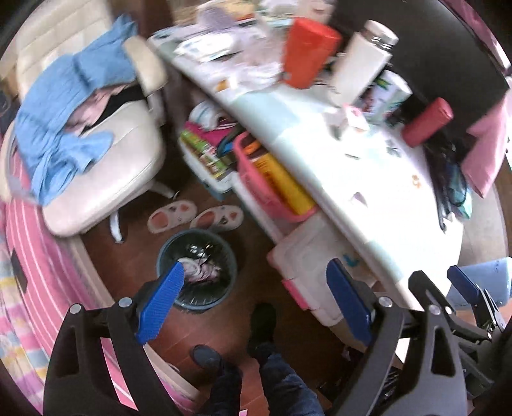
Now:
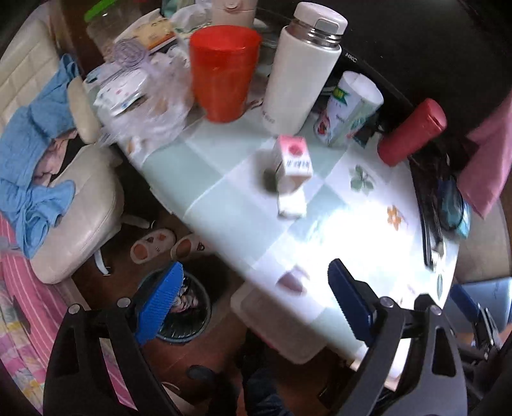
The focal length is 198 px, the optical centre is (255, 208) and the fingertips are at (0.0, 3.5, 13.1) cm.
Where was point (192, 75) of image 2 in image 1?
[285, 46]
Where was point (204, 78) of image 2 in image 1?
[298, 50]
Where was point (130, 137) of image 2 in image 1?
[224, 78]
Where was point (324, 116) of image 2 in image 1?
[368, 99]
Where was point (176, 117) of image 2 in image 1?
[274, 71]
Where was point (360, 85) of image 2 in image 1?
[396, 79]
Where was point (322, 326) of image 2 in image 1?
[377, 248]
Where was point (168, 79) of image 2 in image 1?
[259, 45]
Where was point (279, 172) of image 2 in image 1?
[341, 127]
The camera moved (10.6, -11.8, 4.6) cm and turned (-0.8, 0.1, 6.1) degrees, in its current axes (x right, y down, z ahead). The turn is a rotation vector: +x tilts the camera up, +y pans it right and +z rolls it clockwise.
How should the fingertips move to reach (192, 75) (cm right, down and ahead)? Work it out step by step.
Same point in image 1: (285, 46)
Lens distortion: too large to triangulate
Depth by eye ≈ 20.1 cm
Right of the camera ≈ -7.9 cm
Down from the camera ≈ -17.0 cm
Offset = (right, down, depth) − fingertips = (-7.9, -17.0, 20.1) − (0.0, 3.5, 13.1) = (-7.9, -20.5, 7.0) cm
Between the fingers? no
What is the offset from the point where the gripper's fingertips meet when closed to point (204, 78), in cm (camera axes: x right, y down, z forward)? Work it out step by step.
Same point in image 1: (298, 50)
Lens distortion: too large to triangulate
Depth by eye ≈ 19.7 cm
Right of the camera ≈ -6.2 cm
Down from the camera ≈ -15.9 cm
Offset = (right, down, depth) − fingertips = (-6.2, -15.9, 19.7) − (0.0, 3.5, 13.1) = (-6.2, -19.4, 6.6) cm
Between the fingers? no
